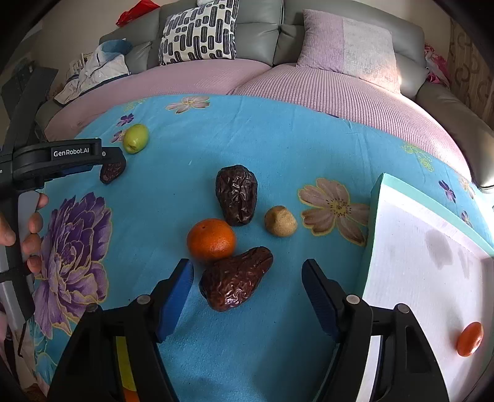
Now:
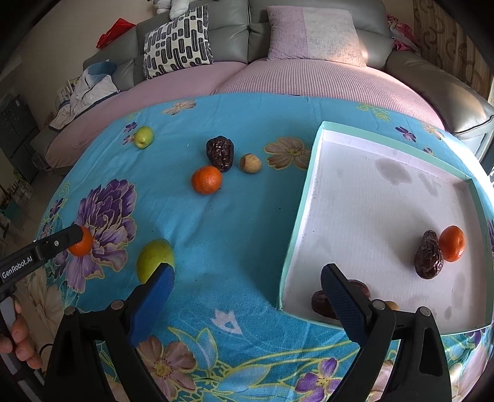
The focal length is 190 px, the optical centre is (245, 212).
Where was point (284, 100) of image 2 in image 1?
[323, 120]
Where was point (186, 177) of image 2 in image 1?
[182, 223]
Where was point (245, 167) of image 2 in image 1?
[273, 228]
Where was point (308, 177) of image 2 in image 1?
[368, 275]
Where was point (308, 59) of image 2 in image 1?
[341, 74]
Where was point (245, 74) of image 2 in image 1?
[271, 77]
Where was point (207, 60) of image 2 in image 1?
[229, 55]
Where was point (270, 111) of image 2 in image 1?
[305, 134]
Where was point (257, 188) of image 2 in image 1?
[287, 265]
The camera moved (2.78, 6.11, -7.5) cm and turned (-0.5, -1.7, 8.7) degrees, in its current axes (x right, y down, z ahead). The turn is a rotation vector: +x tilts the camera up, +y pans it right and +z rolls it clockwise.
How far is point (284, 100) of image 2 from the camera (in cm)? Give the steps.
Match in image 1: (323, 120)
Lens distortion: too large to triangulate
Depth by eye ≈ 32.9 cm
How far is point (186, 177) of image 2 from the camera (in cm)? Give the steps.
Match in image 1: (182, 223)
Lens distortion: small
Corrected for the turn = (182, 223) rotated by (0.5, 1.7, -8.7) degrees = (190, 230)
Shift in y = 230 − 177 = 53 px
Pixels from centre = 230 − 212 = 18 px
Depth = (focal length × move down − pixels from centre × move ahead) ÷ shift = (190 × 6.11 − 18 × (-7.5)) ÷ 53 = (1160.9 − (-135)) ÷ 53 = 1295.9 ÷ 53 = 24.5 cm
